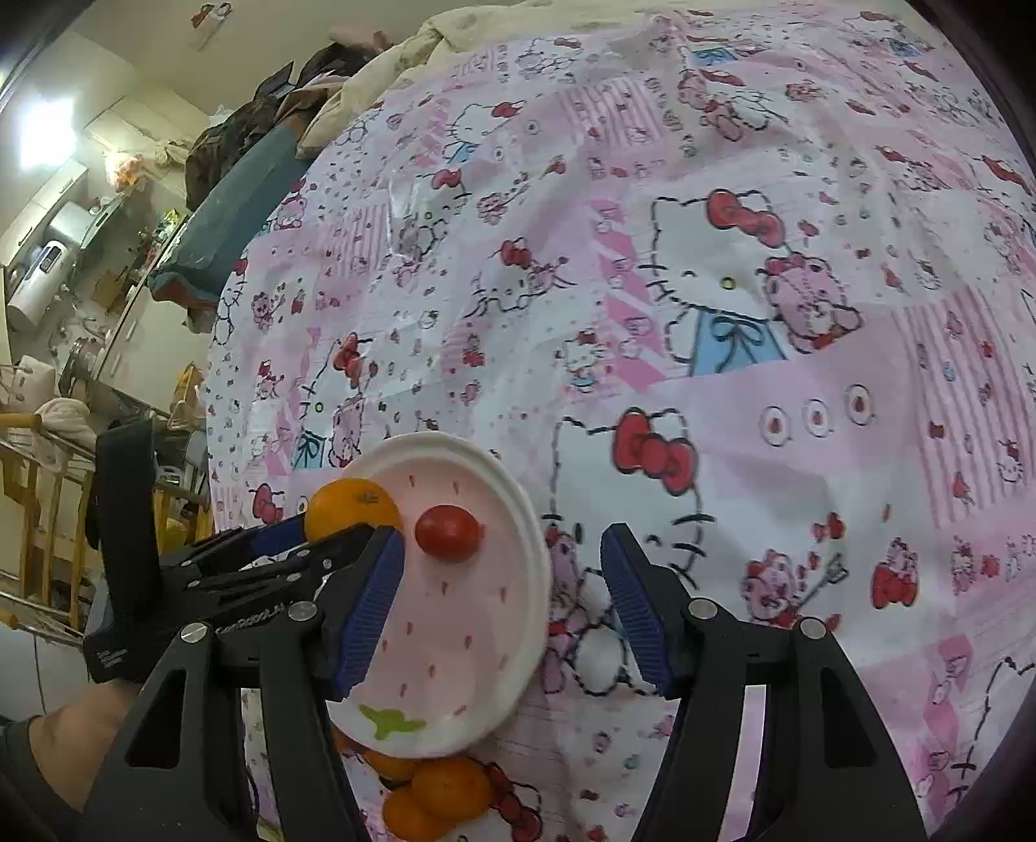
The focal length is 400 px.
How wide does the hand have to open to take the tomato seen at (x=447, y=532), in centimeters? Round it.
approximately 4 cm

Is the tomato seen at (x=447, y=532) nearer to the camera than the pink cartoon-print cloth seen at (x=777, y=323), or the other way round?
the pink cartoon-print cloth

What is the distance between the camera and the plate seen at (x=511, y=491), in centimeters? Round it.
approximately 20 cm

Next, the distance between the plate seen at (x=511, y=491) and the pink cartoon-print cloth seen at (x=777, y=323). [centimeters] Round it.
approximately 16 cm

